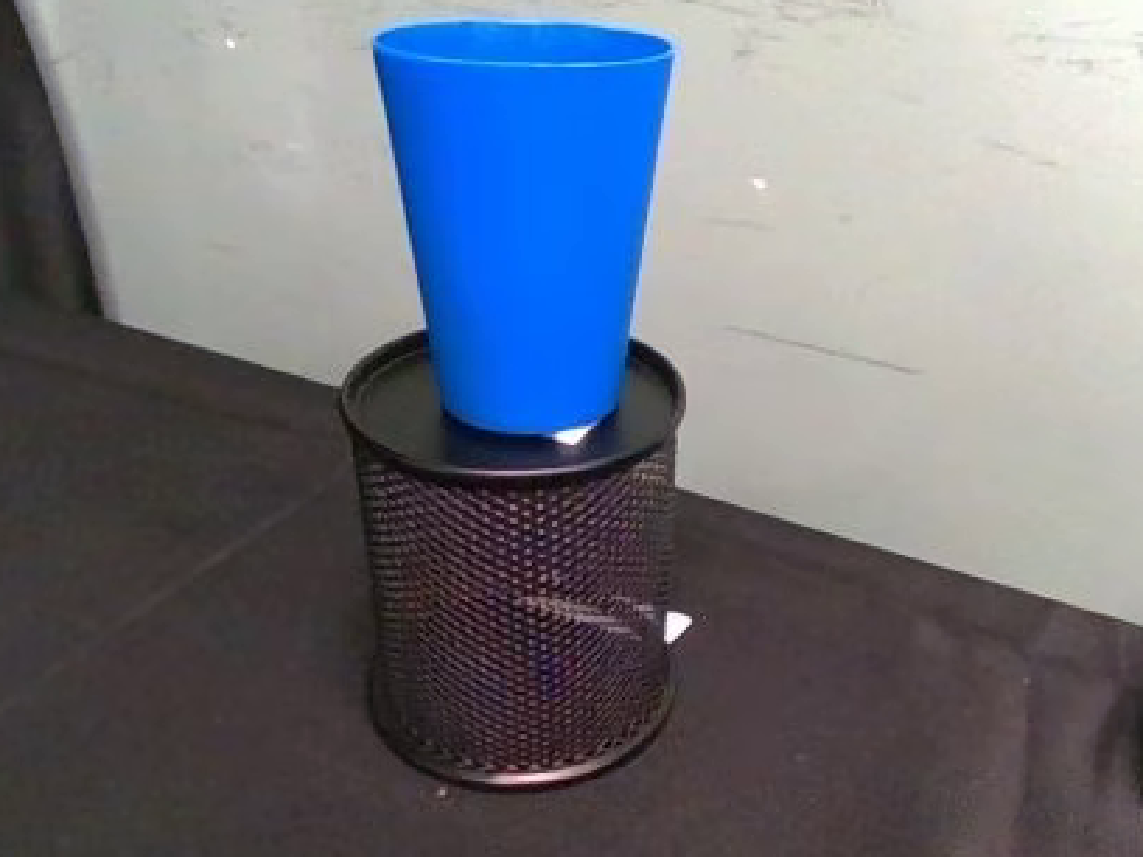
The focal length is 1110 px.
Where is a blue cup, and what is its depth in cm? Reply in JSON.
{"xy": [522, 214], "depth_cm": 21.9}
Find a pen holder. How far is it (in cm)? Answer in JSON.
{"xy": [522, 586], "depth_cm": 25.3}
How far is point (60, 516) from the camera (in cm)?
38.8
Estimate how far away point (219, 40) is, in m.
0.77
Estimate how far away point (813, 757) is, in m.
0.30
